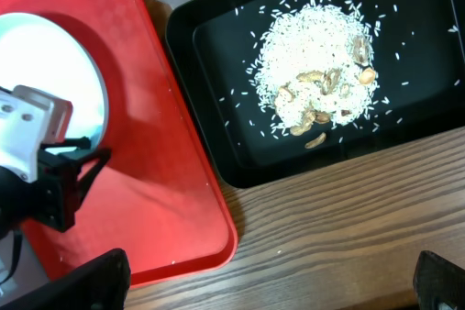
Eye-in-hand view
Prompt: Left of the end effector or right of it, where's the black tray near (444, 56)? Tell me briefly.
Response: I'd say right.

Prompt: Please report the left/right offset of the red tray near (152, 212) from the gripper. Give it in inches. Tell me briefly.
Response: Best guess: 6.0 inches left.

Prompt: Give the straight-line distance between the white plate near (34, 56) and the tool tip. Give it in inches. Tell me briefly.
Response: 16.0 inches.

